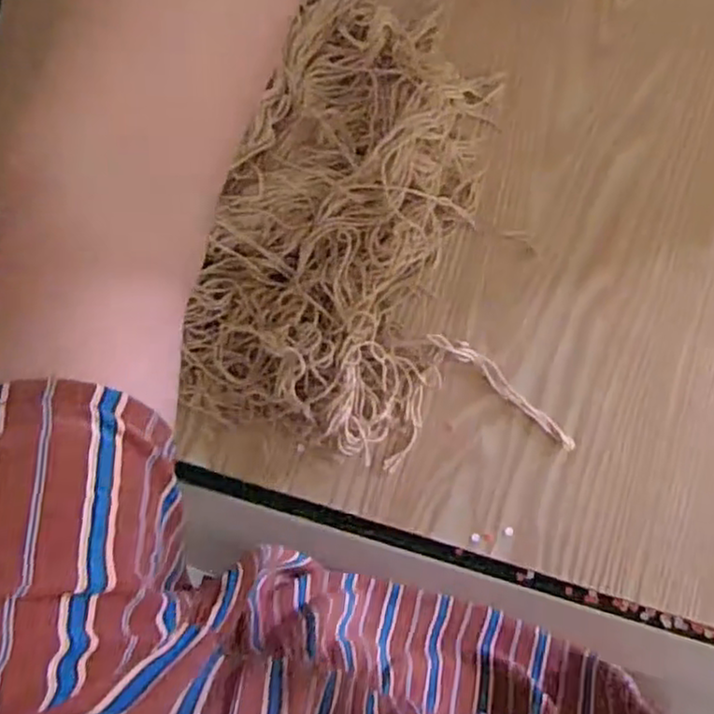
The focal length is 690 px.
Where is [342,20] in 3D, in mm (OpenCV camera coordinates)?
(-10, -222, 459)

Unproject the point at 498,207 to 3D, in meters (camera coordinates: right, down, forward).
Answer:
(0.095, -0.100, 0.466)

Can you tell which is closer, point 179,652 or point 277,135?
point 179,652

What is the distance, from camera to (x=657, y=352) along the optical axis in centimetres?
45.5

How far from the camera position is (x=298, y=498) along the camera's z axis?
453mm

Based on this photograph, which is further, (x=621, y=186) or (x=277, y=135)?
(x=621, y=186)

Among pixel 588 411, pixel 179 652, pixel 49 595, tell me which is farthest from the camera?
pixel 588 411

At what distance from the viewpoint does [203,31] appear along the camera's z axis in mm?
261

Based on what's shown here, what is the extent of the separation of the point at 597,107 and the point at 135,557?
42.3 cm

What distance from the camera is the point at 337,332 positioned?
0.438 metres

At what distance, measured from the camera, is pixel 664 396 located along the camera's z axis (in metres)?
0.452

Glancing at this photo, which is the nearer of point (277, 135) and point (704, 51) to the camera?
point (277, 135)

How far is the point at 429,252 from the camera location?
18.08 inches

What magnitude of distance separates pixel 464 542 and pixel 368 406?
0.108 meters

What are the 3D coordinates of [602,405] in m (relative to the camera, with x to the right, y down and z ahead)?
(0.160, 0.031, 0.453)

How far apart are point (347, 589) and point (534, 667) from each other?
0.398 ft

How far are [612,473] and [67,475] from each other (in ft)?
1.170

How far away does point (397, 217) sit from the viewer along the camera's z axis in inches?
16.69

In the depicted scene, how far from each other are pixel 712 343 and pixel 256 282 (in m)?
0.299

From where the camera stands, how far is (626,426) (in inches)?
17.74

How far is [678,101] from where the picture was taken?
47.0 cm

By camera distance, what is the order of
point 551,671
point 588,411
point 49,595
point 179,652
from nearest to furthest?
point 49,595, point 179,652, point 551,671, point 588,411

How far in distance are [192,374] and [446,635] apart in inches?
8.84
